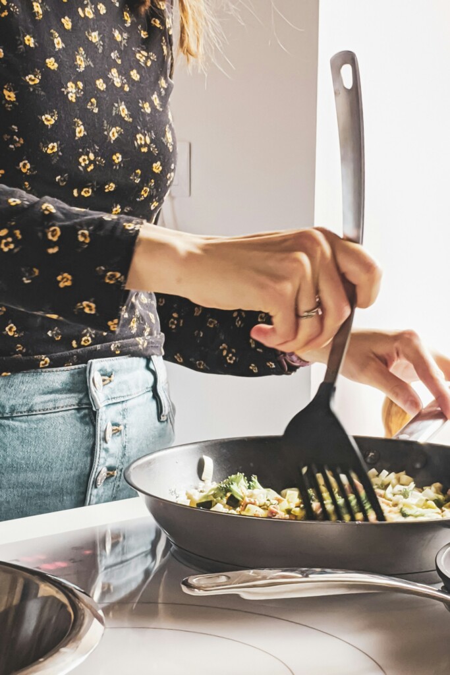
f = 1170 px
the black spatula seen at column 317, row 422 depth estimate (inches): 31.7
the spatula handle seen at column 350, row 180 depth (from camera) (inches): 30.1
the surface at column 248, row 349 z-depth (inches): 44.2
